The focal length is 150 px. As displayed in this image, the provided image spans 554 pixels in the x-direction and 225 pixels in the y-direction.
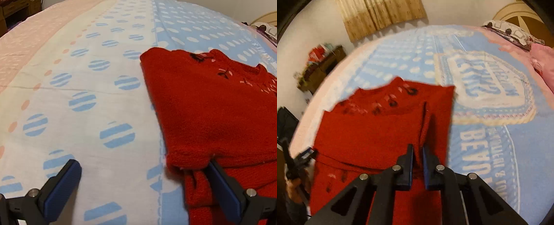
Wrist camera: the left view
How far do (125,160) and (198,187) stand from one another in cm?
6.0

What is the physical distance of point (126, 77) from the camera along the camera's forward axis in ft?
0.60

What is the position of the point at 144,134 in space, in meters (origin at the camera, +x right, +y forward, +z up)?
(0.006, 0.131, -0.019)

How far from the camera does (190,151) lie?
10.3cm

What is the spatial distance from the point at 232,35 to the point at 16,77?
2.096 ft

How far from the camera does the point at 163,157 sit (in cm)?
11.8

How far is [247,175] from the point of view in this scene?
0.10m

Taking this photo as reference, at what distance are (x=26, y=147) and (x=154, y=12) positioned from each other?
1.738 ft

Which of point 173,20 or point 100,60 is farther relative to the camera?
point 173,20

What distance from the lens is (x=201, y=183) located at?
0.09 m

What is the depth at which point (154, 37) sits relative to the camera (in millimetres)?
277

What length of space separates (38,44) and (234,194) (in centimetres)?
36.5

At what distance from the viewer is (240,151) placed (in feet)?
0.34

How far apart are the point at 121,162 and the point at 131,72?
0.12 metres

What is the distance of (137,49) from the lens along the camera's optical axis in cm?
23.6

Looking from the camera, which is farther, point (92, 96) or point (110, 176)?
point (92, 96)

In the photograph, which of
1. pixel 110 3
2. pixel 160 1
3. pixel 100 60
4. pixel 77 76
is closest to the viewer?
pixel 77 76

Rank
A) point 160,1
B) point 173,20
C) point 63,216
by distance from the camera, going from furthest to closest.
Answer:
1. point 160,1
2. point 173,20
3. point 63,216

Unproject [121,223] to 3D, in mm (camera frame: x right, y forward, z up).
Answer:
(-12, 80, -75)

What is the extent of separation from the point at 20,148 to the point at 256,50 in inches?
25.58

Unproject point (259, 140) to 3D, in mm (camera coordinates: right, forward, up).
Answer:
(122, 112, -26)

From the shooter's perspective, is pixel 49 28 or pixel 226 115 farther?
pixel 49 28

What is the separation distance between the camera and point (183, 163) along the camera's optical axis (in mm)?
100
